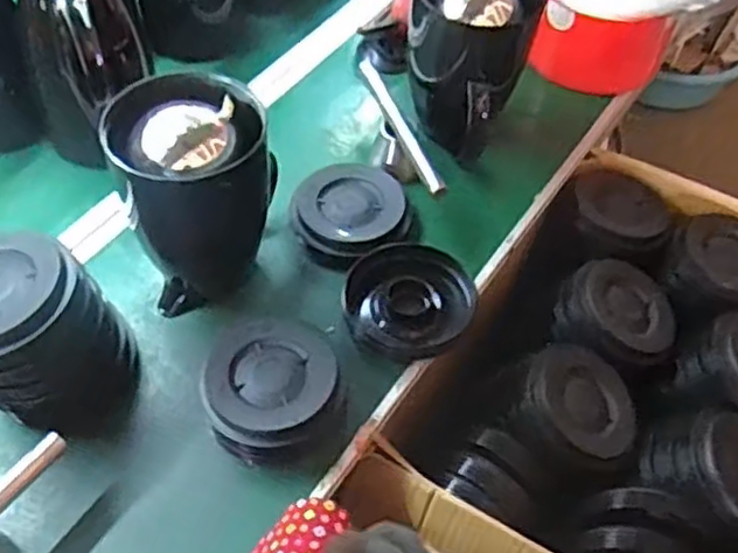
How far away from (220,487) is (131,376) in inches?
5.08

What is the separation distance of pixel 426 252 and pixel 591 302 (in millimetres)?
186

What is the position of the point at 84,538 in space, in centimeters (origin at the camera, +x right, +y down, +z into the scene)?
(-22.1, 20.4, 59.0)

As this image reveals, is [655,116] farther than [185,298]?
Yes

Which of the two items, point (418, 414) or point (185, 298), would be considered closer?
point (185, 298)

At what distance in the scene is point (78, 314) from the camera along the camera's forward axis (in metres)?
0.612

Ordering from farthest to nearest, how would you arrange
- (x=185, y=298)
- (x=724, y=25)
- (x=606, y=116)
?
(x=724, y=25), (x=606, y=116), (x=185, y=298)

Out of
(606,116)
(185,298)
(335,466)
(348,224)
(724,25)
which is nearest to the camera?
(335,466)

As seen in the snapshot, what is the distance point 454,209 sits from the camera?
81.1cm

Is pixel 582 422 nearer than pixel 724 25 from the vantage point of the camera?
Yes

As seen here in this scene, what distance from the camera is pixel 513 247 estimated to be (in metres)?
0.803

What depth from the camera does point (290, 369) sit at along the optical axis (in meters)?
0.646

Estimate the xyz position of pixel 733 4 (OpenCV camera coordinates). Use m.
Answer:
(0.887, -0.663, 1.897)

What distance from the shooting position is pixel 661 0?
86.5cm

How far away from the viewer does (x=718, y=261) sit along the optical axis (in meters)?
0.851

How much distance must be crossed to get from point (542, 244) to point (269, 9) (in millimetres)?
475

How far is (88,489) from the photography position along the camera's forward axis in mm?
617

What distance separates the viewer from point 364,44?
0.970 m

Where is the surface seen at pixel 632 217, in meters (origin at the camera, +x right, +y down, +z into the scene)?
(0.293, -0.066, 0.864)

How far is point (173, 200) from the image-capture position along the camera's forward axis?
64.1 centimetres

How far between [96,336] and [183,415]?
0.100m

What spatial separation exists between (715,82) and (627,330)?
60.09 inches

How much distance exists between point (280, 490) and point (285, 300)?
0.653 ft
